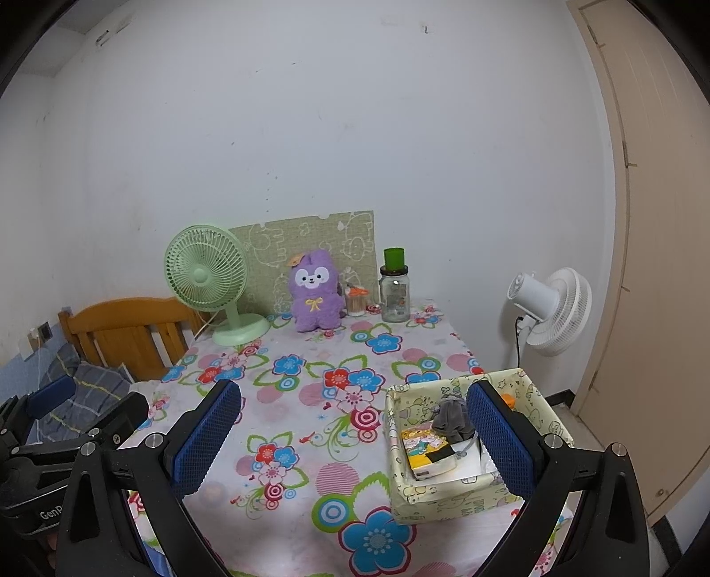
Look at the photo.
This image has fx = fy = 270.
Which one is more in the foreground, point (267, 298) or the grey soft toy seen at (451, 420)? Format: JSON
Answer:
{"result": "grey soft toy seen at (451, 420)"}
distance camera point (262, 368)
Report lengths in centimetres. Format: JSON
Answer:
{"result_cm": 56.6}
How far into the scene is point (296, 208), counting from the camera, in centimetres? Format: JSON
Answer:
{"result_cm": 72.9}
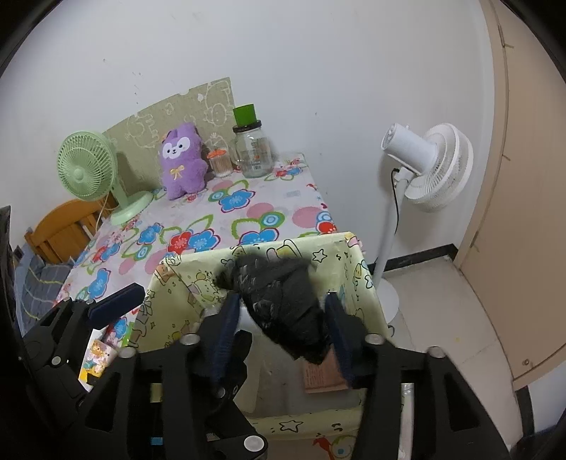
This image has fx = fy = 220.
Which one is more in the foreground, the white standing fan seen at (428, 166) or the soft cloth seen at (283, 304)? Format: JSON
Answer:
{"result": "soft cloth"}
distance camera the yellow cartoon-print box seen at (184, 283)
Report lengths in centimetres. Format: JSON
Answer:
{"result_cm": 21.9}
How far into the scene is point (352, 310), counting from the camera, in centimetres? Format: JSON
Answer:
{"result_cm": 17.0}
